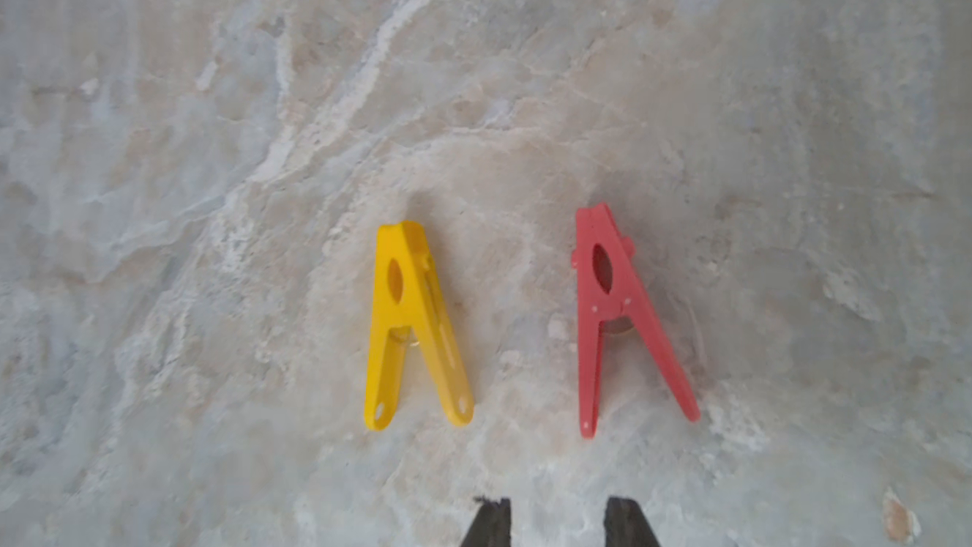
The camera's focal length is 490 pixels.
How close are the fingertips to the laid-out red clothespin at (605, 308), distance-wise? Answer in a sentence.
From the fingertips, the distance to the laid-out red clothespin at (605, 308) comes to 46 mm.
